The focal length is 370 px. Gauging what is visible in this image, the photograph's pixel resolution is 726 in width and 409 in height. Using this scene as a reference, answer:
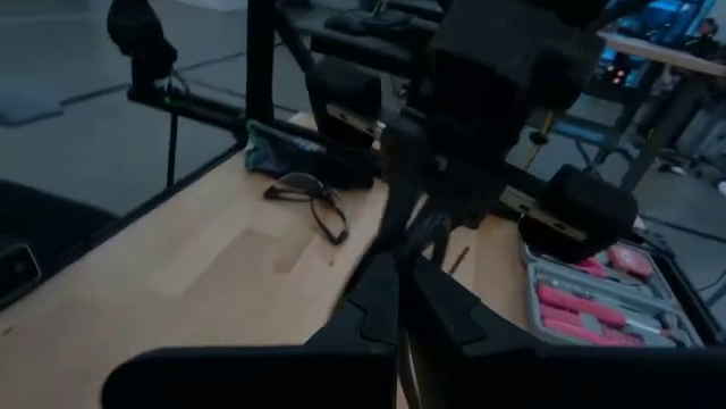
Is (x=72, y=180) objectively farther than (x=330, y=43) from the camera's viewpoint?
Yes

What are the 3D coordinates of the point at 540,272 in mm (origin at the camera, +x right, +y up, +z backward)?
(232, -87, -491)

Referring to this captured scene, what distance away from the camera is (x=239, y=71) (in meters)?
3.404

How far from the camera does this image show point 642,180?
309.4 cm

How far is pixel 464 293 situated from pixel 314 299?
351 millimetres

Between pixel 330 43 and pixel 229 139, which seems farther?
pixel 330 43

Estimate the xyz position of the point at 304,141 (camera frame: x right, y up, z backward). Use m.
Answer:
(-0.103, 0.108, -0.615)

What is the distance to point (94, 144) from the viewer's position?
1936mm

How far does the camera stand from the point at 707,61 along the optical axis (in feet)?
6.458

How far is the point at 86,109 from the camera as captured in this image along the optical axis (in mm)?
2224

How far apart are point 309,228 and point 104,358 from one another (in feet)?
0.860

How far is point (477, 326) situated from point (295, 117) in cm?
77.9

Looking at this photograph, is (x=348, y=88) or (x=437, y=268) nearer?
(x=437, y=268)

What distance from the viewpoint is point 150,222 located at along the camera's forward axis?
45.8 cm

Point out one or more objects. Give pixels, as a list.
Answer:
- thin cord (405, 243)

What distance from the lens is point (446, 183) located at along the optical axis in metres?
0.193

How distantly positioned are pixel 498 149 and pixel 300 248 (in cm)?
33.1

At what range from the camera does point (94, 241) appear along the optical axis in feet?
1.355
